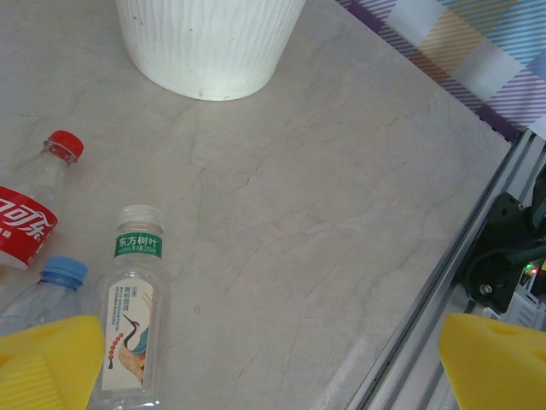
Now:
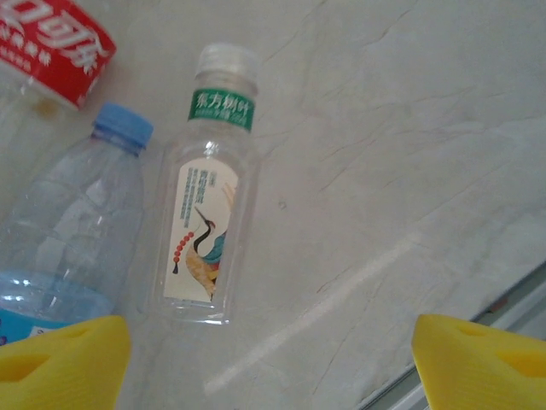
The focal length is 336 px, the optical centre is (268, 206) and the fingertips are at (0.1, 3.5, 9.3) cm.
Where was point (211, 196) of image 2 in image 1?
[134, 304]
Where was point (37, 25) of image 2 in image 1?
[3, 214]
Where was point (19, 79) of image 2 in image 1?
out of view
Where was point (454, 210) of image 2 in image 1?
[329, 286]
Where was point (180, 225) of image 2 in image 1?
[112, 330]
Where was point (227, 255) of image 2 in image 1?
[151, 345]
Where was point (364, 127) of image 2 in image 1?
[248, 242]
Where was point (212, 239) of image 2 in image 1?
[137, 335]
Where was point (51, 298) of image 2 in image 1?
out of view
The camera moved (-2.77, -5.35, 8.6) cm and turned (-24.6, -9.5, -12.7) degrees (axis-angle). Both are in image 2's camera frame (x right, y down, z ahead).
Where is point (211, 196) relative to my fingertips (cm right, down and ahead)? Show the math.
In image 1: (134, 304)
Lens distortion: small
With the camera's turn undone = (134, 304) rotated by (24.6, 9.5, 12.7) degrees = (195, 133)
Disparity in y = 133 - 196 = -63 px
Pixels from centre = 133 - 206 = -73 px
Depth = (focal length * move down - pixels from centre * move ahead) / disparity = (336 * (-5.35) - (-73) * 8.6) / (-63) = (-1797.6 - (-627.8)) / (-63) = -1169.8 / (-63) = 18.6 cm
Right of the camera = (x - centre x) * depth / focal length = (211 - 268) * 18.6 / 336 = -3.2 cm
Down from the camera = (y - centre y) * depth / focal length = (196 - 206) * 18.6 / 336 = -0.6 cm
From the fingertips = (right, down, depth) - fingertips = (-3.2, -0.6, 18.6) - (0.1, 3.5, 9.3) = (-3.3, -4.1, 9.3) cm
Is that point where the fingertips would close? no
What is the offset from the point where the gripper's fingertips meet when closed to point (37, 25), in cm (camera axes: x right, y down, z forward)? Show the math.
In image 1: (3, 214)
Lens distortion: small
With the camera's turn undone = (3, 214) rotated by (24.6, 9.5, 12.7) degrees = (80, 15)
Disparity in x = 80 - 37 = 43 px
Pixels from centre = 80 - 268 = -188 px
Depth = (focal length * move right - pixels from centre * move ahead) / disparity = (336 * (-2.77) - (-188) * 8.6) / 43 = (-930.72 - (-1616.8)) / 43 = 686.08 / 43 = 16.0 cm
Right of the camera = (x - centre x) * depth / focal length = (37 - 268) * 16.0 / 336 = -11.0 cm
Down from the camera = (y - centre y) * depth / focal length = (25 - 206) * 16.0 / 336 = -8.6 cm
From the fingertips = (right, down, depth) - fingertips = (-11.0, -8.6, 16.0) - (0.1, 3.5, 9.3) = (-11.1, -12.1, 6.7) cm
Is that point where the fingertips would close? no
